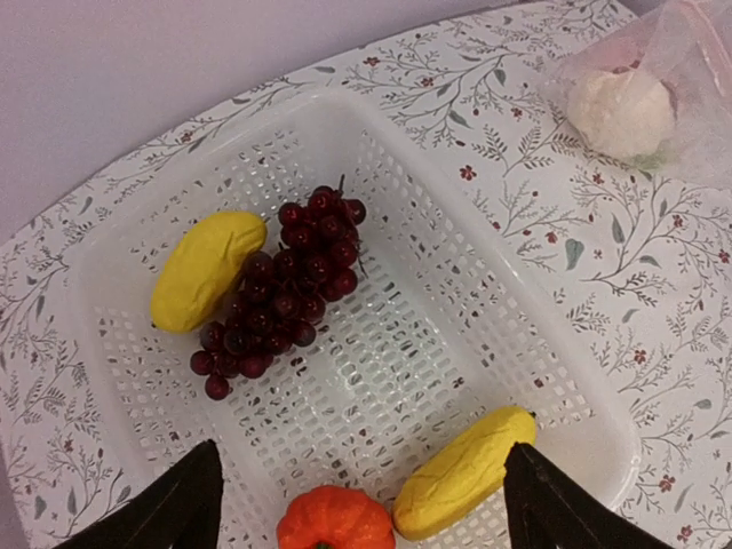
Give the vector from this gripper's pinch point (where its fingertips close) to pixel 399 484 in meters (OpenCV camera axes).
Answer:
(0.028, 0.110, 0.170)

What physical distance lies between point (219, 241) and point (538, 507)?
0.26 meters

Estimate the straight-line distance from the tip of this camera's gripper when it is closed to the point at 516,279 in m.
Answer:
0.15

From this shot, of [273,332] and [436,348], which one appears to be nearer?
[273,332]

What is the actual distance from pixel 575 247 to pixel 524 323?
6.09 inches

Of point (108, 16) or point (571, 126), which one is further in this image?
point (571, 126)

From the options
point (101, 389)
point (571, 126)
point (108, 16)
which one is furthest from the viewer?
point (571, 126)

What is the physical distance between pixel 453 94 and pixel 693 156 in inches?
12.55

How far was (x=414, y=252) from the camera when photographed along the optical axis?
11.44 inches

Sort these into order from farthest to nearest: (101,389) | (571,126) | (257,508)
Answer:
(571,126)
(257,508)
(101,389)

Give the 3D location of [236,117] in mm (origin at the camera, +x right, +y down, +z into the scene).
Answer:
(-146, -176, 411)

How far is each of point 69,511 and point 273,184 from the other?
0.39 meters

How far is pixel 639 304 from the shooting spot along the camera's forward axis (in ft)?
0.97

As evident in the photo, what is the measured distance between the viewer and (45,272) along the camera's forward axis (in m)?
0.36

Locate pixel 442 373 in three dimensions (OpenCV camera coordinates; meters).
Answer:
(0.062, 0.081, 0.293)

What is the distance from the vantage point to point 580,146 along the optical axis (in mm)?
361

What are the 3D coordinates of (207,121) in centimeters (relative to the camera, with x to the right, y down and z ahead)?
(-18.2, -17.4, 41.3)

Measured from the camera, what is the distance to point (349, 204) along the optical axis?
28.5 centimetres

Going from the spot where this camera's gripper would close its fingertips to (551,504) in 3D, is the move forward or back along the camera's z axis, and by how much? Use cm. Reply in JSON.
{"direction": "back", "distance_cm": 2.9}

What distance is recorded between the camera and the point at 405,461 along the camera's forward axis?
270mm

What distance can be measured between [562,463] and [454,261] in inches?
6.02

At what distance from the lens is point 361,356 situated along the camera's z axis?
30.2 centimetres

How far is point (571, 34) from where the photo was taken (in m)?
0.43

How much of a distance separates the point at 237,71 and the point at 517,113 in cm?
32.7

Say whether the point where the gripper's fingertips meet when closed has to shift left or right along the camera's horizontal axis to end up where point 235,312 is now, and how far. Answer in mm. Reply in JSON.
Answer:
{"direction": "left", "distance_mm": 90}

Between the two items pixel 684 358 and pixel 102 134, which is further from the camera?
pixel 102 134

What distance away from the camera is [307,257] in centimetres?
27.9
